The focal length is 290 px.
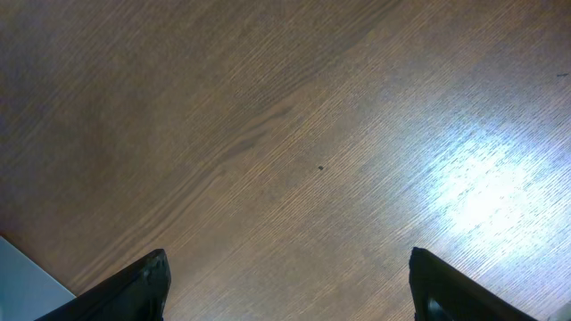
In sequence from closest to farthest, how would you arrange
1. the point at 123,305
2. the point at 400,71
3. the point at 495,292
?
the point at 123,305, the point at 400,71, the point at 495,292

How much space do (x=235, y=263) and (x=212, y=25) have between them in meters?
0.260

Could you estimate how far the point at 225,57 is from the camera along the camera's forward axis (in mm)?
302

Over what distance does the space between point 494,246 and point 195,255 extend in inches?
13.23

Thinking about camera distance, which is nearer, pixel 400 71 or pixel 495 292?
pixel 400 71

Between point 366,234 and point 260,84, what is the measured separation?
201 millimetres

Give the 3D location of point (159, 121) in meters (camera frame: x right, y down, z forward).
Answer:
(-0.134, -0.041, 0.312)

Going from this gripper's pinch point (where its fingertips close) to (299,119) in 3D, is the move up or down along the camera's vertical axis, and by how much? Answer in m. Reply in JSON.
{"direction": "up", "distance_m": 0.078}

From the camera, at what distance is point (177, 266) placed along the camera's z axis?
0.332 m

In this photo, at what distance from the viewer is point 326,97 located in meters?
0.304

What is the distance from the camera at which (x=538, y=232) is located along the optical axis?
316 mm

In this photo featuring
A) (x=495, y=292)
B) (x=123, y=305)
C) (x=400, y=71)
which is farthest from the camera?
(x=495, y=292)

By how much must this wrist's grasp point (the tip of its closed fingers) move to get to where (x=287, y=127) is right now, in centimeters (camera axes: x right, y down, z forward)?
(0.5, -7.0, 21.4)

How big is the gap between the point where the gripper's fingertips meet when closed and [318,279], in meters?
0.259

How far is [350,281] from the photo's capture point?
32.9 centimetres

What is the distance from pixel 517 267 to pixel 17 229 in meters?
0.572

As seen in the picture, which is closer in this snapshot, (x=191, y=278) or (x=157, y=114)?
(x=157, y=114)

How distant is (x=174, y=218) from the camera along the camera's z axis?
32.5cm

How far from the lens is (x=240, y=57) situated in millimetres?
302

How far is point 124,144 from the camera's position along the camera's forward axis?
31.6 centimetres

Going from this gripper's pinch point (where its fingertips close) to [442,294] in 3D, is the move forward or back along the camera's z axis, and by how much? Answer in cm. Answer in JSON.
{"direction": "back", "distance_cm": 1.9}

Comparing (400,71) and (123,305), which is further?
(400,71)

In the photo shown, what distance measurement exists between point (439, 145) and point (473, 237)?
0.367ft

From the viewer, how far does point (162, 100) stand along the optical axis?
309 millimetres

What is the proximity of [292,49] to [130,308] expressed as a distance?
0.276 m

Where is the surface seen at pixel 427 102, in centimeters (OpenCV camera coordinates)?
(15.2, -6.1, 30.2)

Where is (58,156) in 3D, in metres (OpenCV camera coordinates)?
(-0.250, -0.004, 0.320)
